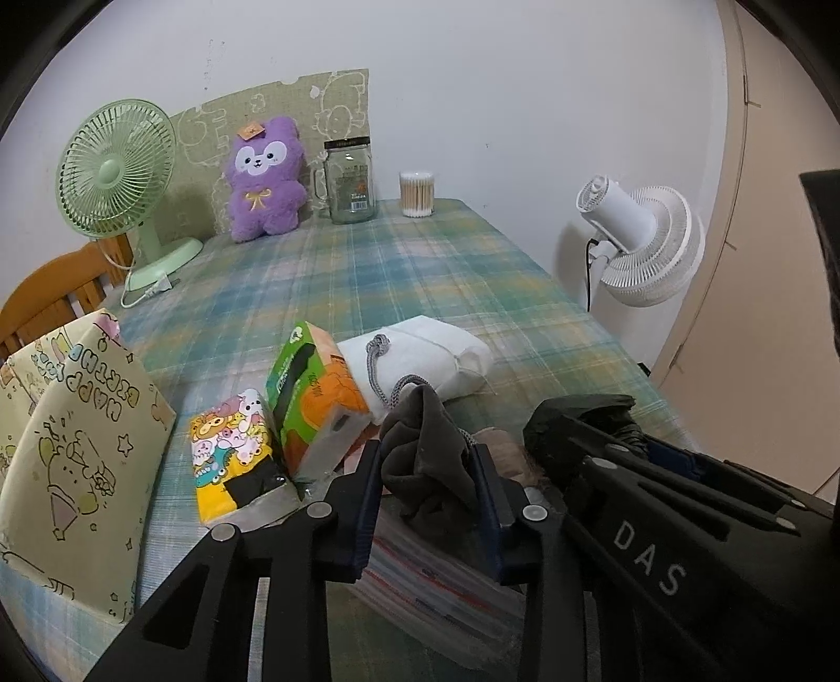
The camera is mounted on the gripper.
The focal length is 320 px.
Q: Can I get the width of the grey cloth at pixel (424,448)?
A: 0.029 meters
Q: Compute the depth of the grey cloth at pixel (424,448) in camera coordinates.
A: 0.103 meters
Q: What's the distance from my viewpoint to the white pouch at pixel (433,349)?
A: 0.185 meters
